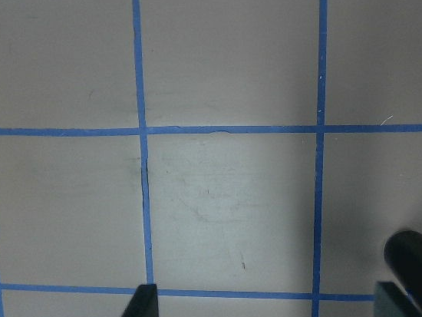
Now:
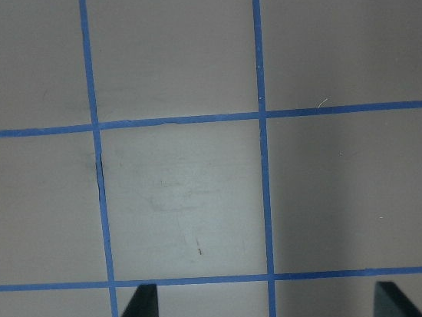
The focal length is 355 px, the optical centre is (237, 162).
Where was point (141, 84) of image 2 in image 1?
[193, 89]
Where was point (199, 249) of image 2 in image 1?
[242, 263]
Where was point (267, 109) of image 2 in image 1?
[326, 123]
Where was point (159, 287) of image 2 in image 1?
[199, 298]
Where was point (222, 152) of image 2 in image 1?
[274, 165]
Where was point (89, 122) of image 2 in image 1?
[136, 126]
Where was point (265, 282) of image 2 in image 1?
[309, 301]
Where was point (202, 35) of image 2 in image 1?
[263, 40]
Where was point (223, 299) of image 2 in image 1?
[264, 315]
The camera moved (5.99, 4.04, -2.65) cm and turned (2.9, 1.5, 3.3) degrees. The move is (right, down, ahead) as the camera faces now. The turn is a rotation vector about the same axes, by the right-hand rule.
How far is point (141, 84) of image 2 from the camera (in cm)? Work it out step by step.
Same point in image 1: (193, 89)
Lens distortion: small
Corrected for the turn = (193, 89) rotated by (-2.9, -1.5, -3.3) degrees = (180, 110)
Disparity in x = 180 - 141 = 39 px
Pixels from centre = 180 - 237 = -57 px
Depth = (focal length * move right - pixels from centre * move ahead) / disparity = (355 * 5.99 - (-57) * (-2.65)) / 39 = (2126.45 - 151.05) / 39 = 1975.4 / 39 = 50.7 cm
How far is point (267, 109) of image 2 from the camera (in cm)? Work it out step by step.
Same point in image 1: (326, 123)
Lens distortion: small
Corrected for the turn = (326, 123) rotated by (-2.9, -1.5, -3.3) degrees = (314, 137)
Disparity in x = 314 - 267 = 47 px
Pixels from centre = 314 - 237 = 77 px
Depth = (focal length * move right - pixels from centre * move ahead) / disparity = (355 * 5.99 - 77 * (-2.65)) / 47 = (2126.45 - (-204.05)) / 47 = 2330.5 / 47 = 49.6 cm
